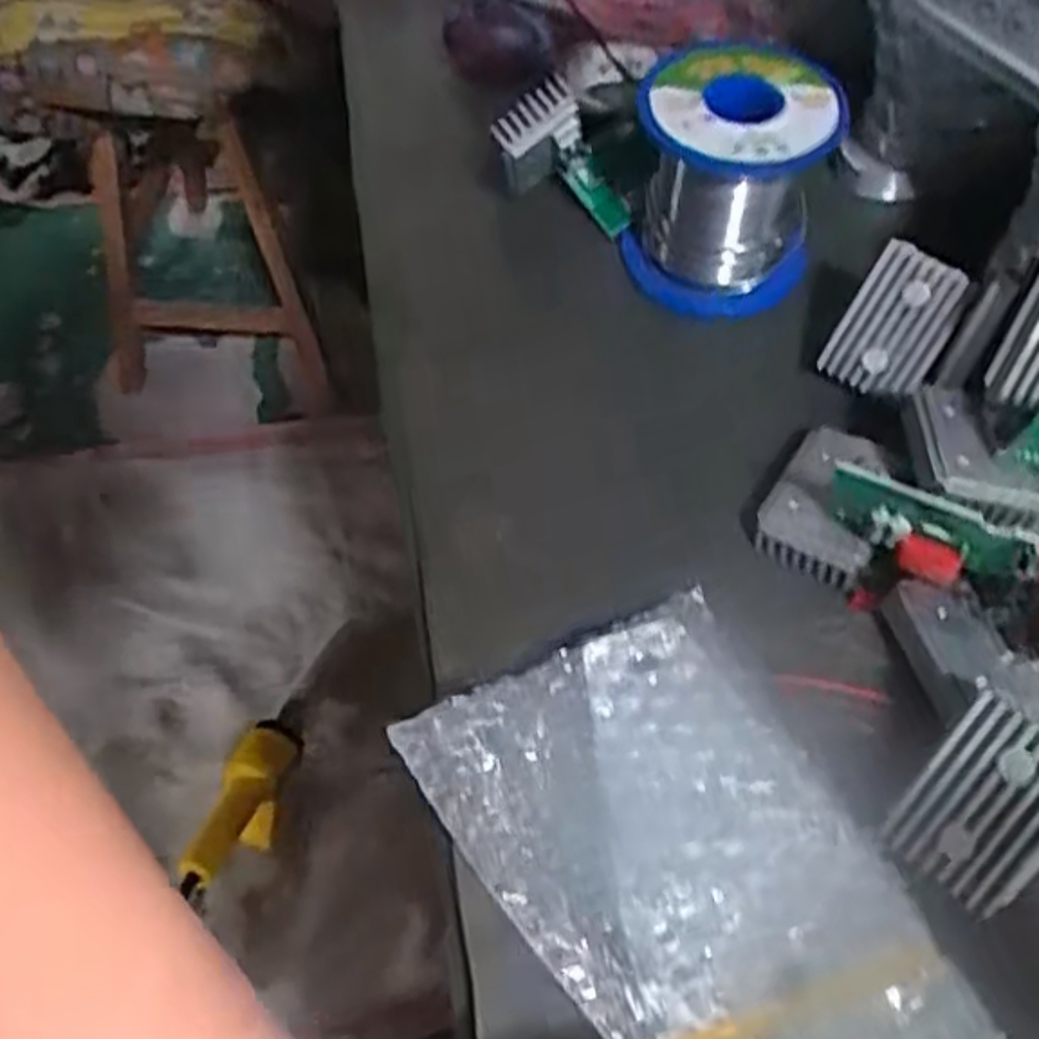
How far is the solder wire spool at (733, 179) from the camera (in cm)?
37.1
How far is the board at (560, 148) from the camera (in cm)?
38.2
